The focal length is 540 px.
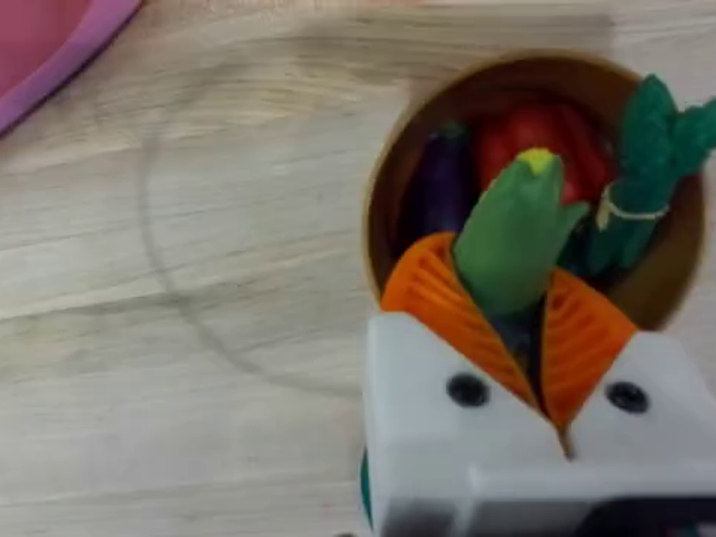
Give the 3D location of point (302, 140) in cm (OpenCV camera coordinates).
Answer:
(-3.5, -8.0, 33.9)

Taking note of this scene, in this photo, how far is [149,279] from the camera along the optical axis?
359 mm

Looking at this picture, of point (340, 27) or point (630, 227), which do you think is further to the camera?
point (340, 27)

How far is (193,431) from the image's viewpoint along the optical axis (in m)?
0.362

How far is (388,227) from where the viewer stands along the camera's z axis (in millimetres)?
288

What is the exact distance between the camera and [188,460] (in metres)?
0.364

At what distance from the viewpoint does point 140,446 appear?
0.368 meters

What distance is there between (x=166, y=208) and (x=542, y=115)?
0.235m

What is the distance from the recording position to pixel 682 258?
0.227 m

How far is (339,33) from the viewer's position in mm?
332

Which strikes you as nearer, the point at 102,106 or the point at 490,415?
the point at 490,415

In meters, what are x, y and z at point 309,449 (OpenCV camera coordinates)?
(-0.032, 0.118, 0.354)

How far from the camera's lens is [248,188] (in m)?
0.346

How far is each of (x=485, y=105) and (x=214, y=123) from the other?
171 mm

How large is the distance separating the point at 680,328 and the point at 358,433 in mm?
204

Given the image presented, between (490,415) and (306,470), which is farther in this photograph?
(306,470)

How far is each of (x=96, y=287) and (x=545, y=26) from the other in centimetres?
32.7

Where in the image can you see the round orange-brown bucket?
[394,166]

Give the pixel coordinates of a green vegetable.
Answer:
(518, 225)
